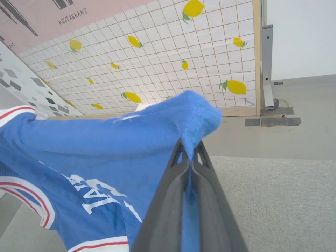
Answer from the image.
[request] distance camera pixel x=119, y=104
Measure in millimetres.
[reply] Approximately 1163 millimetres.
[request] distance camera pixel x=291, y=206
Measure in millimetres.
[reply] Approximately 297 millimetres.
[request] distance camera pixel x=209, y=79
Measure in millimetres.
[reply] Approximately 778 millimetres.
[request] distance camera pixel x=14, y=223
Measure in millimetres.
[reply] Approximately 563 millimetres.
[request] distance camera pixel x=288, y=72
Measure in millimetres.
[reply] Approximately 822 millimetres.
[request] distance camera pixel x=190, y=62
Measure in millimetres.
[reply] Approximately 741 millimetres.
